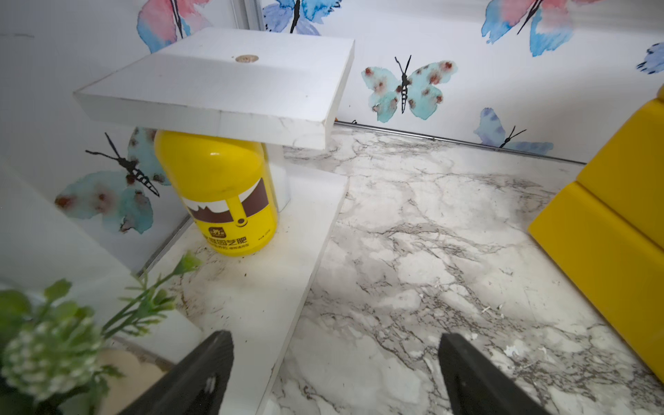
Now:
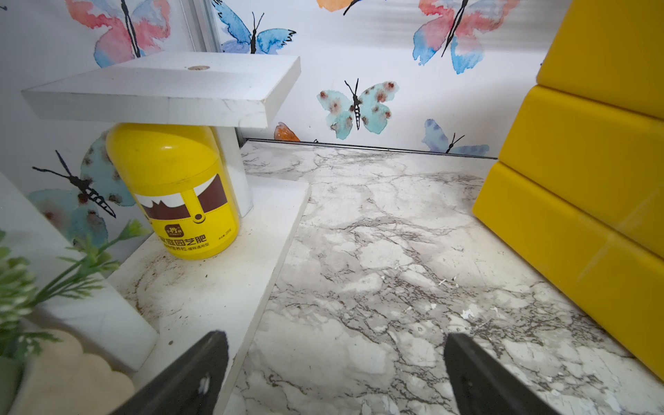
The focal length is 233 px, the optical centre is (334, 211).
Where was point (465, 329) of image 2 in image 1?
[508, 368]
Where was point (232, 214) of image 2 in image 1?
[272, 215]
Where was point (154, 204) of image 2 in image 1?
[199, 209]
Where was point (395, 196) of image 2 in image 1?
[439, 200]
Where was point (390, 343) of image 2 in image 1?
[426, 371]
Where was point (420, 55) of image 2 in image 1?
[491, 31]
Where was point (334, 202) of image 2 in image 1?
[372, 201]
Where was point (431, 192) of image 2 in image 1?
[481, 198]
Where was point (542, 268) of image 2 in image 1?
[605, 309]
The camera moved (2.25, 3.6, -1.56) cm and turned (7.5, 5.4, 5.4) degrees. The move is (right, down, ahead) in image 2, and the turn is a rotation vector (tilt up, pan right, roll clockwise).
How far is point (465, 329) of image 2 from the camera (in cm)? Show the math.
Match in image 1: (508, 368)
Lens distortion: small, but non-square pixels can throw off triangulation
Depth by eye ≈ 20.4 cm
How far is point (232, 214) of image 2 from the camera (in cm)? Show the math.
Match in image 1: (272, 215)
Lens distortion: small
With the camera's turn undone = (272, 215) rotated by (-7.5, -5.4, -5.4) degrees = (249, 254)
Disparity in y = 254 - 214 = 40 px
Pixels from centre = 254 - 211 = 43 px
Depth = (focal length · move down - pixels from centre · move ahead) / disparity = (233 · 3.6 - 43 · (-1.56)) / 40 = (838.8 - (-67.08)) / 40 = 905.88 / 40 = 22.6 cm
